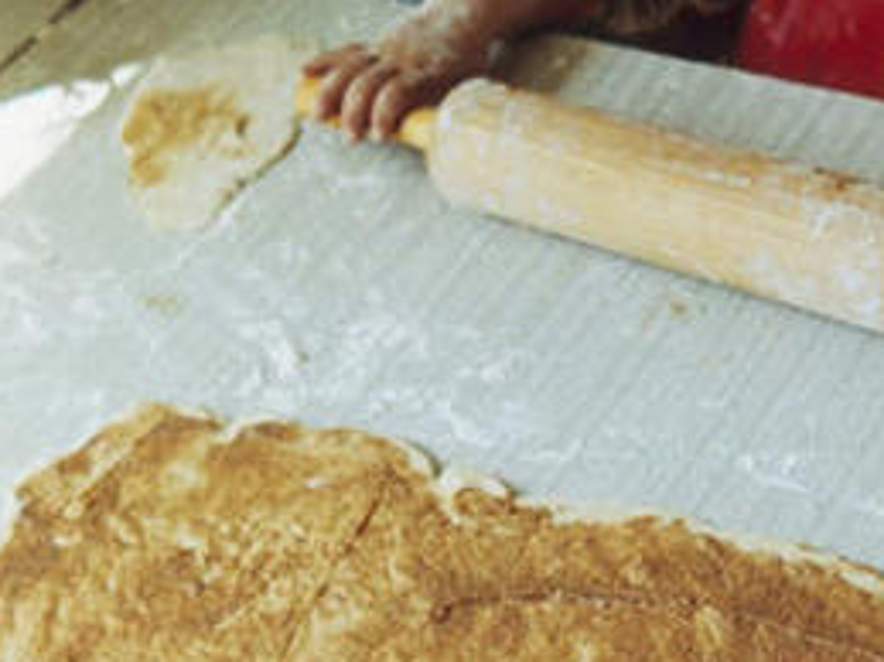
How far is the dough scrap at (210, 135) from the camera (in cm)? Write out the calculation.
Edge pixels: (200, 51), (200, 228)
Physical size ~ 10.8 cm
Apparent size = 228 - 51 = 177 px
Focal length ~ 1880 px
Distance from the camera = focal length * physical size / apparent size = 1880 * 10.8 / 177 = 114.7 cm
